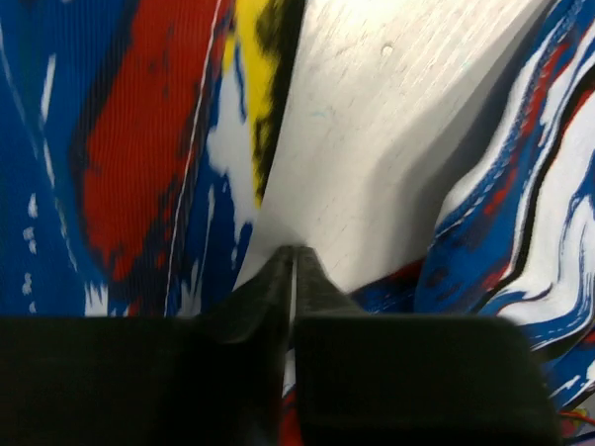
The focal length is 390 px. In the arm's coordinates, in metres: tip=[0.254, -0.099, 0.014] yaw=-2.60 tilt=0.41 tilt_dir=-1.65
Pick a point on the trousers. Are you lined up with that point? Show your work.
Trousers: at (149, 139)
Going straight down, the gripper lands at: (294, 256)
Offset right in the picture ≈ -0.042 m
Offset up in the picture ≈ 0.053 m
Picture right, in the arm's axes = (cos(yaw), sin(yaw)) = (cos(-2.60), sin(-2.60)) = (-0.857, -0.516)
Picture up, in the arm's axes = (-sin(yaw), cos(yaw)) = (0.516, -0.857)
Move = offset right · picture right + offset up · picture up = -0.042 · (-0.857, -0.516) + 0.053 · (0.516, -0.857) = (0.063, -0.024) m
New position = tip + move = (0.254, -0.099) + (0.063, -0.024) = (0.317, -0.123) m
Length of the move = √(0.063² + (-0.024)²) = 0.067 m
Lined up (within 0.02 m)? 0.067 ≥ 0.02, so no
